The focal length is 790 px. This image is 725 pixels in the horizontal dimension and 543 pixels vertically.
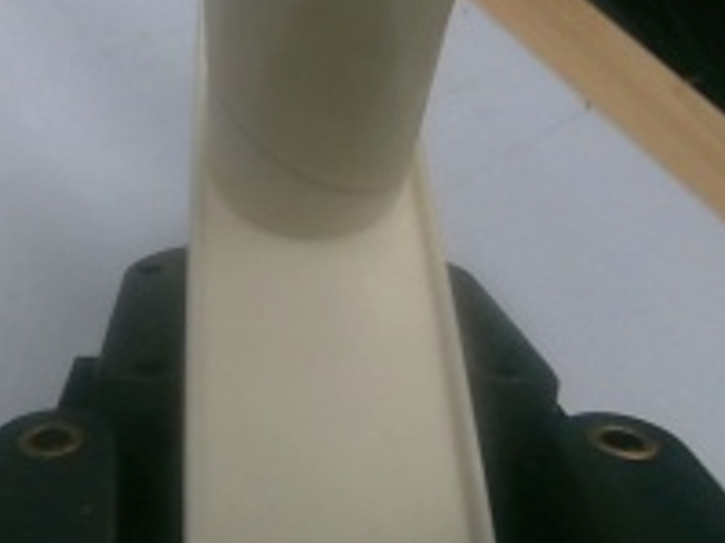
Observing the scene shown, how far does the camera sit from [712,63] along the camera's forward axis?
160.4 centimetres

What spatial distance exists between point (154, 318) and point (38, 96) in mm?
145

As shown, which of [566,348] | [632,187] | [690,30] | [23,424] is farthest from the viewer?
[690,30]

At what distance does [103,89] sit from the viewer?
0.219m

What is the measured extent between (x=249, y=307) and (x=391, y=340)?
1.6 cm

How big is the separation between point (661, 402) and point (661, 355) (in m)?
0.017

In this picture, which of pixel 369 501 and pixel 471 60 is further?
pixel 471 60

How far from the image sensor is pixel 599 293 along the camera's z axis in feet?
0.815

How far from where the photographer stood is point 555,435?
0.077 m

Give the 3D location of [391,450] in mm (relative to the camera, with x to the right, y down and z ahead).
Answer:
(3, 17, 78)

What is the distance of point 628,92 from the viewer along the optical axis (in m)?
0.349

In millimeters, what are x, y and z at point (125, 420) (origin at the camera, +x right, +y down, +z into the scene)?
(-24, 15, 77)

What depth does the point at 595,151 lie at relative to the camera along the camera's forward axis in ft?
0.951

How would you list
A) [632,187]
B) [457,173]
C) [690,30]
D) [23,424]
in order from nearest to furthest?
[23,424] < [457,173] < [632,187] < [690,30]

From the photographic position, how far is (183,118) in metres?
0.223

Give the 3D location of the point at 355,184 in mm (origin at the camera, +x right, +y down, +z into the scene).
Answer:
(-1, -10, 93)

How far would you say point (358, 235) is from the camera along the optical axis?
94 millimetres

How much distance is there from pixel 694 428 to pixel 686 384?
14 mm

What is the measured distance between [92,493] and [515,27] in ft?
1.037

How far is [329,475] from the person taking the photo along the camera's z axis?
2.96 inches

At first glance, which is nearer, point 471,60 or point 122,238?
point 122,238

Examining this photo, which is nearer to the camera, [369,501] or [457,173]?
[369,501]

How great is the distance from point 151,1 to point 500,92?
124mm
